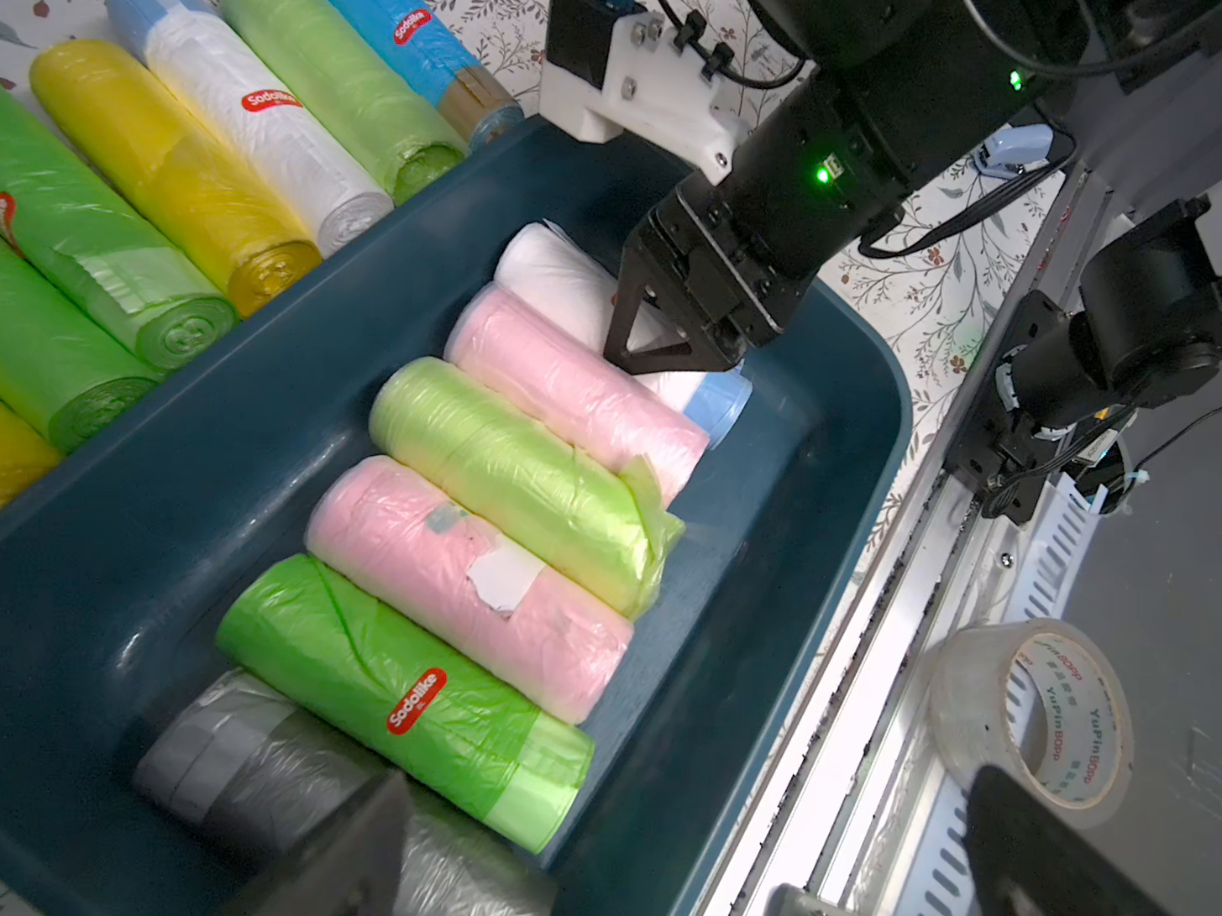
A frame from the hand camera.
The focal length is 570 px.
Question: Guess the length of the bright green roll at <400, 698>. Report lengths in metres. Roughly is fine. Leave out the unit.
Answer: 0.14

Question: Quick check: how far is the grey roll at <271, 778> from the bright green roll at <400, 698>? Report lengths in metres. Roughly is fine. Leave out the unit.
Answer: 0.04

